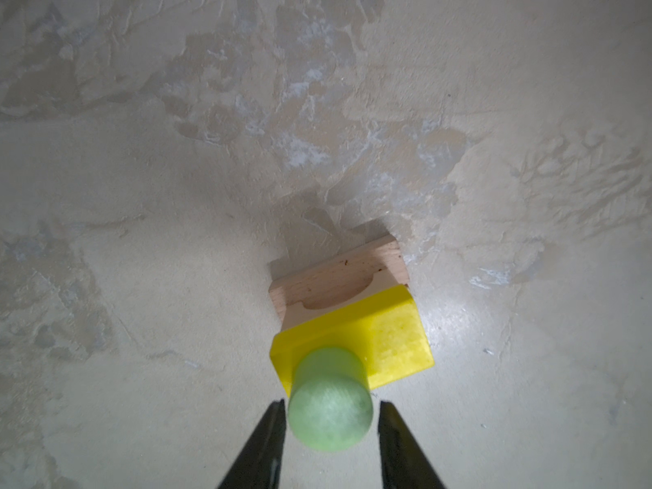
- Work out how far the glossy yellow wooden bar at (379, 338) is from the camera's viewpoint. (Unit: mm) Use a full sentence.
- The distance between the lens and the glossy yellow wooden bar at (379, 338) is 106 mm.
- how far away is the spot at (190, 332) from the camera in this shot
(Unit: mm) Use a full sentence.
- From the viewpoint of this photo, the spot at (190, 332) is 172 mm away.
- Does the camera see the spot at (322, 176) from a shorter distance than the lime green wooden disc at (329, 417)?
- no
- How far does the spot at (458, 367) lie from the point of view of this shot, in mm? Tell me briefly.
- The depth at the spot at (458, 367) is 179 mm.
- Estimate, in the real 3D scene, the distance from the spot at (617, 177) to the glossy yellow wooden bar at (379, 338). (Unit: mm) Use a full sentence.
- The segment joining the spot at (617, 177) and the glossy yellow wooden bar at (379, 338) has a length of 170 mm.
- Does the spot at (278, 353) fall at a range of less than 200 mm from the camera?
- yes
